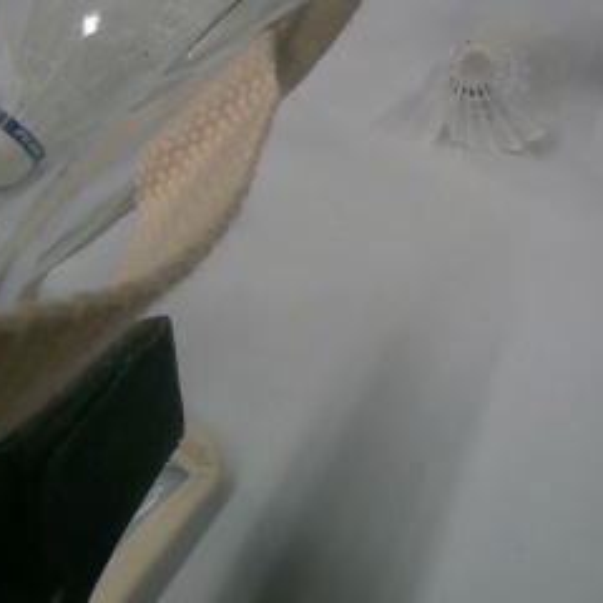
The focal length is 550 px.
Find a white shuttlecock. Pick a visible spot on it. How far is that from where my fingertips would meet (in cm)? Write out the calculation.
Where the fingertips would meet: pixel (426, 338), depth ~ 11.4 cm
White shuttlecock: pixel (498, 94), depth ~ 29.5 cm
Ahead = object depth - fingertip depth = 29.5 - 11.4 = 18.1 cm
Right of the fingertips ~ 5.5 cm
Down from the fingertips ~ -12.0 cm
Straight-line distance = sqrt(ahead**2 + right**2 + down**2) = sqrt(18.1**2 + 5.5**2 + (-12.0)**2) = 22.4 cm
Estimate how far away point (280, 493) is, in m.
0.149
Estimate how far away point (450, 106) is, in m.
0.296
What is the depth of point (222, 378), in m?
0.170
